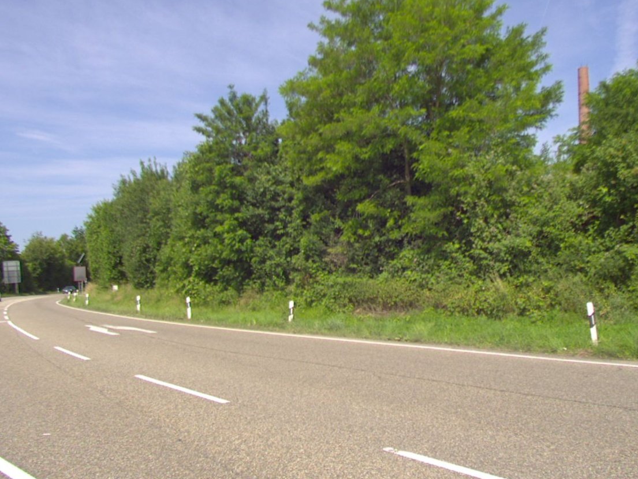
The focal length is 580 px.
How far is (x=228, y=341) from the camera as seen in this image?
15972 millimetres

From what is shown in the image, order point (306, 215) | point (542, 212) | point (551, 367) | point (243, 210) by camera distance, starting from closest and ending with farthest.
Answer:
point (551, 367) < point (542, 212) < point (306, 215) < point (243, 210)

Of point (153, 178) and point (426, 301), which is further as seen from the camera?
point (153, 178)

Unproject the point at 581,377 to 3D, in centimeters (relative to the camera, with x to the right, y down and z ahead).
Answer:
(407, 208, 873)

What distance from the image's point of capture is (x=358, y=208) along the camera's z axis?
1964 cm

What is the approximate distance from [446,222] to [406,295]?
9.21 ft

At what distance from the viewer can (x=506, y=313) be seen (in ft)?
51.1

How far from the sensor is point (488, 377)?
29.5ft

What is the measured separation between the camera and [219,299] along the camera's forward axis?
2801cm

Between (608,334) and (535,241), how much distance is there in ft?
16.4

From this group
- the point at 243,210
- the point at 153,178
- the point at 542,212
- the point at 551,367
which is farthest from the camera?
the point at 153,178

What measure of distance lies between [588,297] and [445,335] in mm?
3693

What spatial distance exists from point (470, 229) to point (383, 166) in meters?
5.29

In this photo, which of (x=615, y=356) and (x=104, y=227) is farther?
(x=104, y=227)

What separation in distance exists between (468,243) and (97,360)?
40.2ft

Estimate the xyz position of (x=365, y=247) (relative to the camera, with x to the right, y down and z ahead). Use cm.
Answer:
(171, 31, 2136)

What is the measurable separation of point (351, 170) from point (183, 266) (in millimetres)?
14606

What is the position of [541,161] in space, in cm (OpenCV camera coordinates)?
(808, -275, 2096)

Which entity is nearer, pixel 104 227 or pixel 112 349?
pixel 112 349

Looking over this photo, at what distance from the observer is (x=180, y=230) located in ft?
112

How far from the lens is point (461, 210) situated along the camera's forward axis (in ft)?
70.1

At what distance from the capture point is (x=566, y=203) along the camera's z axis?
51.9ft

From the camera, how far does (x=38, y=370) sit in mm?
10620
